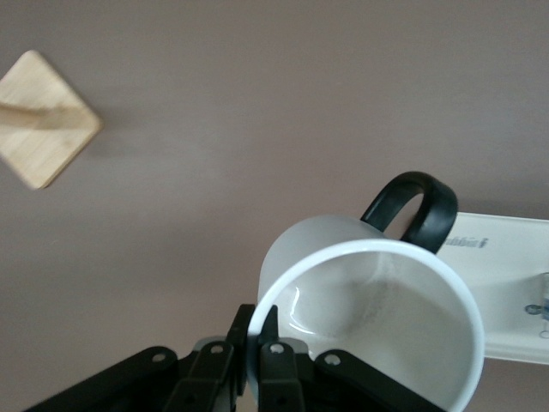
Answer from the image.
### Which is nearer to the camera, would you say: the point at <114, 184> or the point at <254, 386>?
Should be the point at <254, 386>.

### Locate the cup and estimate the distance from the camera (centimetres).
<377, 318>, 20 cm

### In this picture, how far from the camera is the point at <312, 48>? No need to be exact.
It's about 49 cm away.

